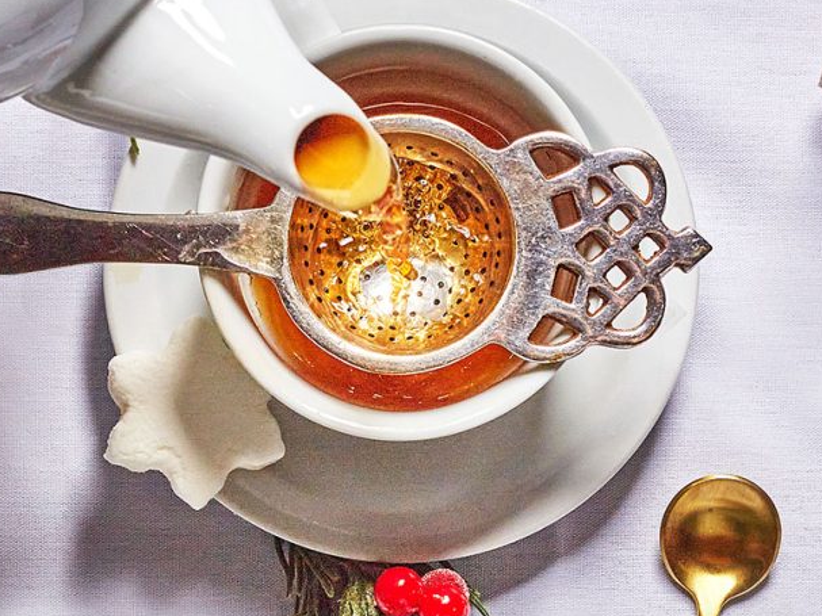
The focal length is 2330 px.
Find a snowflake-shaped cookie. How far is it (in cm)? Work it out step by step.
Position in the image: (191, 413)
Edge pixels: (125, 354), (256, 470)
Apparent span = √((256 − 125)² + (470 − 354)²) = 175 px
True span ≈ 4.3 cm
Depth = focal length × true span ÷ apparent span = 2330 × 4.3 ÷ 175 = 57.3 cm
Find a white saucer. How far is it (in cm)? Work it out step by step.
Position in the image: (484, 458)
Edge pixels: (387, 558), (516, 4)
Apparent span = √((516 − 387)² + (558 − 4)²) = 569 px
True span ≈ 14.0 cm
Depth = focal length × true span ÷ apparent span = 2330 × 14.0 ÷ 569 = 57.3 cm
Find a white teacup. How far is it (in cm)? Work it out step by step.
Position in the image: (226, 183)
Edge pixels: (352, 433), (393, 26)
Apparent span = √((393 − 352)² + (433 − 26)²) = 409 px
True span ≈ 9.3 cm
Depth = focal length × true span ÷ apparent span = 2330 × 9.3 ÷ 409 = 53.0 cm
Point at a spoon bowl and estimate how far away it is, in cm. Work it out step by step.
Position in the image: (719, 540)
Edge pixels: (702, 609), (737, 475)
Apparent span = √((737 − 702)² + (609 − 475)²) = 138 px
True span ≈ 3.5 cm
Depth = focal length × true span ÷ apparent span = 2330 × 3.5 ÷ 138 = 59.1 cm
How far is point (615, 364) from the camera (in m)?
0.58
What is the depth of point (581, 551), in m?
0.60
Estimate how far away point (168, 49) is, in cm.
44.2
